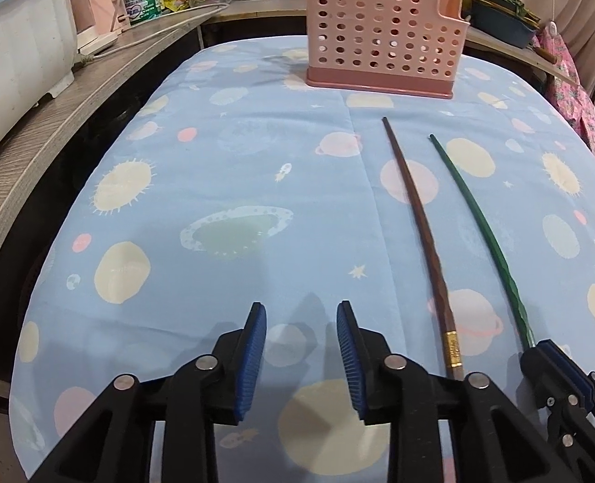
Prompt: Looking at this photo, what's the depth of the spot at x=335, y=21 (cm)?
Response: Its depth is about 22.4 centimeters.

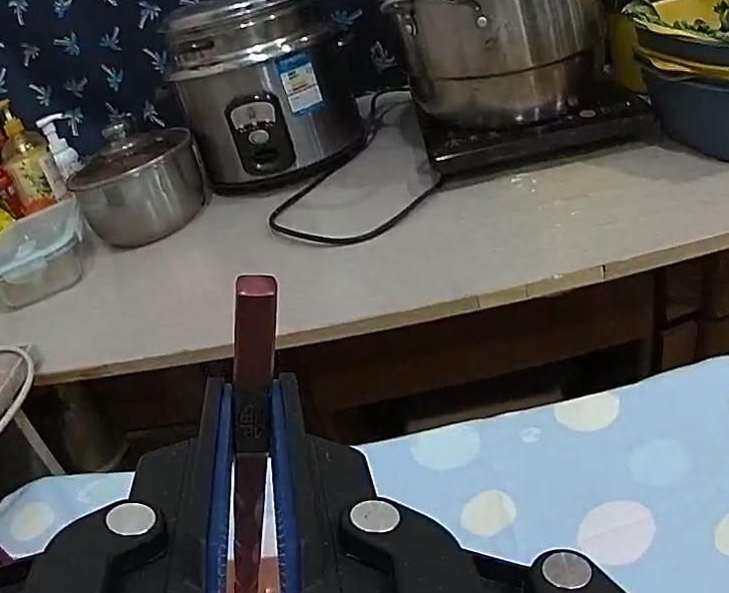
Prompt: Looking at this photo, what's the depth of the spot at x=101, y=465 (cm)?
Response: Its depth is about 78.5 centimeters.

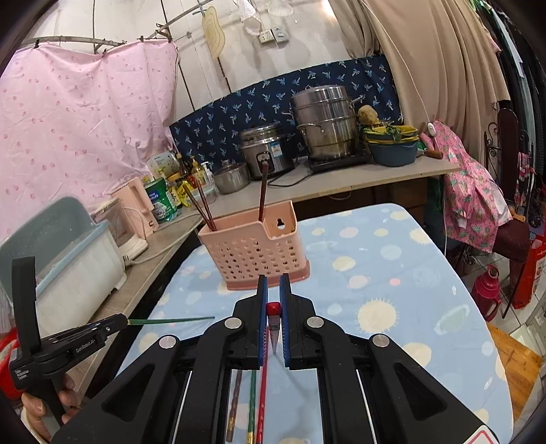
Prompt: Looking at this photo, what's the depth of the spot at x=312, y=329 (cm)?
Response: Its depth is about 7.3 centimeters.

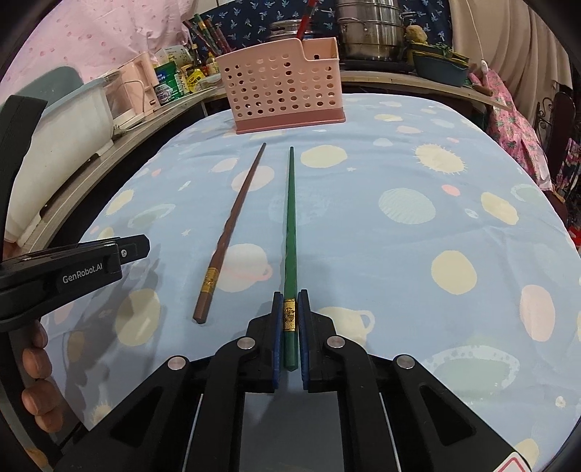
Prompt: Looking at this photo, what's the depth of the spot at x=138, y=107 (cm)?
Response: Its depth is about 53.2 centimeters.

